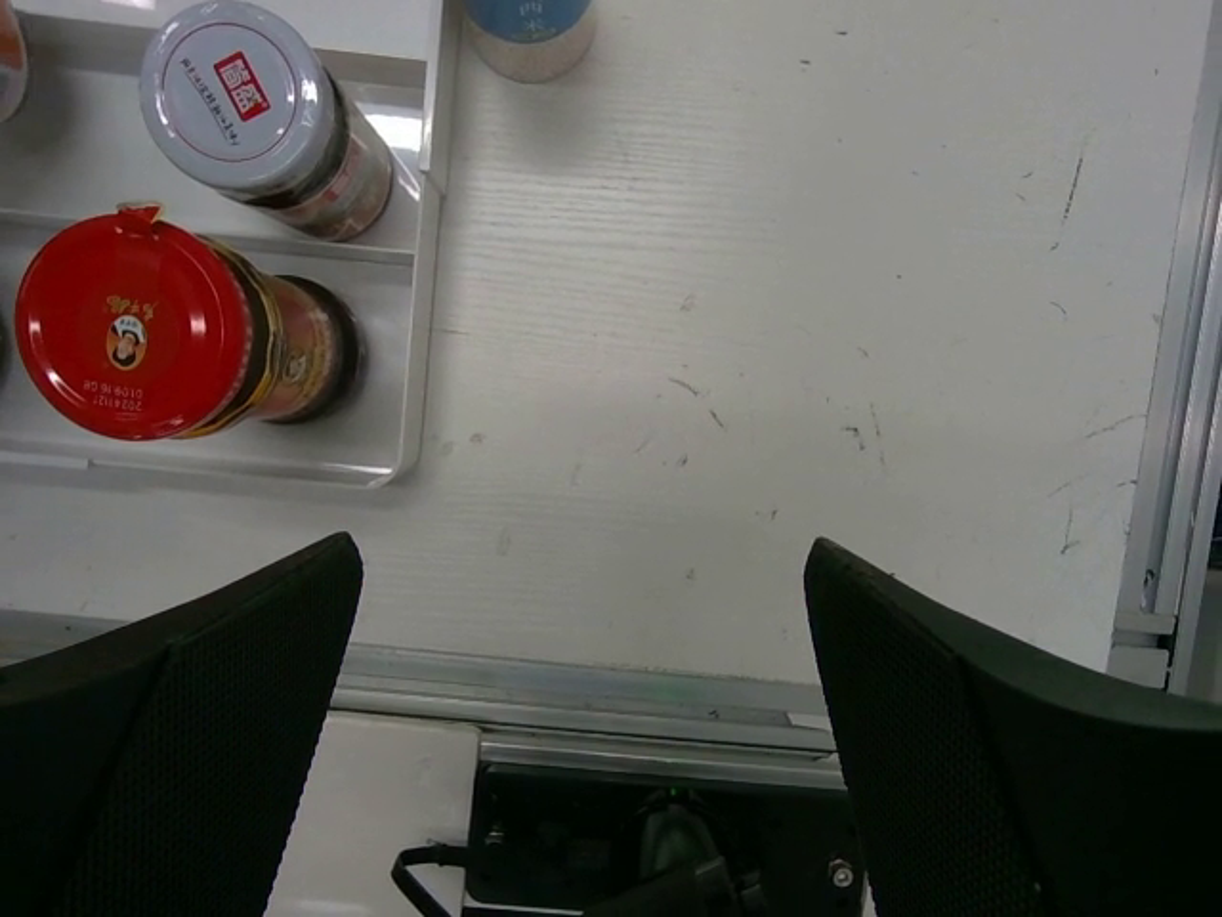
The printed lid seen at 134,314 has a depth from the camera of 0.214 meters.
From the image, the width of the printed lid seen at 134,314 is estimated at 0.066 meters.
